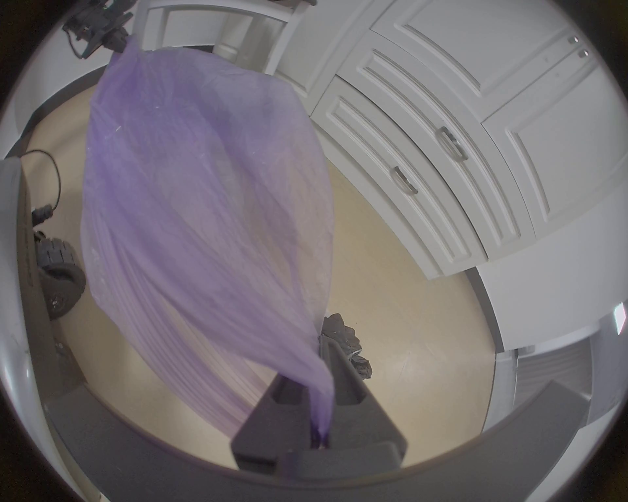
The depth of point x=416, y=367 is 17.3 in.
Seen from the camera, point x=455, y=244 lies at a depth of 18.9 in.
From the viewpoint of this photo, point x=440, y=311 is 24.4 in away.
